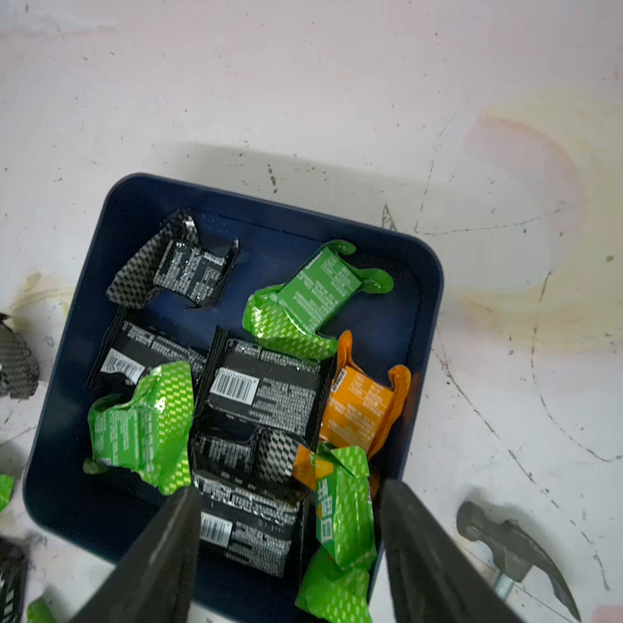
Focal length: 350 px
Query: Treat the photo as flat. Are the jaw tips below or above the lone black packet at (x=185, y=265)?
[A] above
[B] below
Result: [B]
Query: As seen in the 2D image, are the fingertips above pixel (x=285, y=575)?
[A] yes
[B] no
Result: [A]
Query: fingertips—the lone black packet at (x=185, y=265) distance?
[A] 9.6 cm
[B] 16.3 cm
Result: [B]
